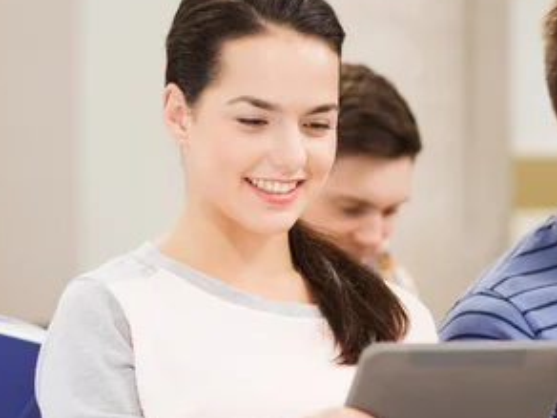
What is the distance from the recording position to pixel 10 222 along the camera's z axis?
21.2 feet

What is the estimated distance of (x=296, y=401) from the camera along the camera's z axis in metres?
1.72

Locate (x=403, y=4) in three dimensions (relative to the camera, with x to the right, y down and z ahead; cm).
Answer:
(36, -58, 452)

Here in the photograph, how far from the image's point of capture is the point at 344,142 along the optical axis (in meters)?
2.72

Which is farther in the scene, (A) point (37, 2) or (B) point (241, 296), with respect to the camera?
(A) point (37, 2)

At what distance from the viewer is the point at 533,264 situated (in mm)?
2219

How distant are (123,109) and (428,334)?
3.60 metres

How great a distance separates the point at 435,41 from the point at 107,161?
140 cm

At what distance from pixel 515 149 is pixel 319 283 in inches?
122

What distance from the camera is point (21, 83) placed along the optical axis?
6.42 metres

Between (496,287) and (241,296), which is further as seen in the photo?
(496,287)

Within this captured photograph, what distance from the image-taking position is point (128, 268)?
1.81 m

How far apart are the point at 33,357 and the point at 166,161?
310 cm

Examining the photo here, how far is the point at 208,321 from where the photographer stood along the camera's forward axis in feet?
5.83

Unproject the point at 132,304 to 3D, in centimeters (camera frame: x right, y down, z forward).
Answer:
(-16, 11, 176)

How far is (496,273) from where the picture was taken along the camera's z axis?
7.27ft

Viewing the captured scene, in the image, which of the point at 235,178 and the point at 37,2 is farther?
the point at 37,2

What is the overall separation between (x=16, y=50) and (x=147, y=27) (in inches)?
47.6

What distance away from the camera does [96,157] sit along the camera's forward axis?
17.9 ft

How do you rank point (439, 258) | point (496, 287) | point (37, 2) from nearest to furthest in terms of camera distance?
1. point (496, 287)
2. point (439, 258)
3. point (37, 2)

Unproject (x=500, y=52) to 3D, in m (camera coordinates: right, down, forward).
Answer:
(0.67, -0.47, 4.73)

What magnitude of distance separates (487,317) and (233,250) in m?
0.43

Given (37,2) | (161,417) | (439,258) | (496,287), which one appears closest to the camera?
(161,417)
